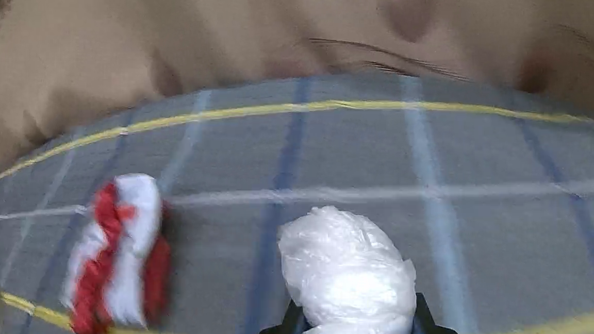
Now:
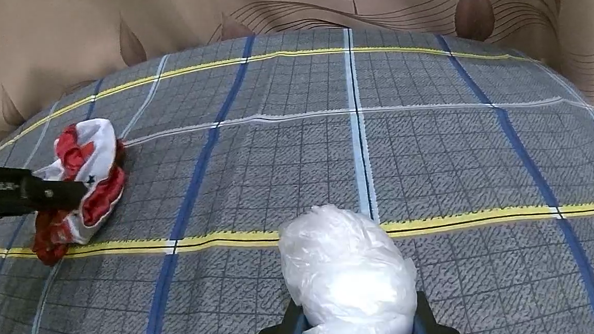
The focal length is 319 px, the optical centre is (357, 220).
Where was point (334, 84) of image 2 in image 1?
[403, 152]
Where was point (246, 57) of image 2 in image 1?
[300, 105]
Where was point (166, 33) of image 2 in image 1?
[206, 66]
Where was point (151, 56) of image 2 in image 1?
[189, 90]
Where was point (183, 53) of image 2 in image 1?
[227, 91]
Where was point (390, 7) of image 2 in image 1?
[454, 53]
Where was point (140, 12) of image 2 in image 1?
[178, 40]
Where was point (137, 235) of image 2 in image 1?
[195, 330]
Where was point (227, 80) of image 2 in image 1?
[280, 133]
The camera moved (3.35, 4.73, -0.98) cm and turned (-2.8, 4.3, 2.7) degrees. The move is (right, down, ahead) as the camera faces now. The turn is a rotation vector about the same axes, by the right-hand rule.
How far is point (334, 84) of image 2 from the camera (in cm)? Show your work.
In image 1: (403, 152)
Lens distortion: too large to triangulate
Depth ≈ 24.6 cm
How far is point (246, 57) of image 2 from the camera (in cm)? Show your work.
In image 1: (300, 105)
Lens distortion: too large to triangulate
Depth ≈ 27.9 cm
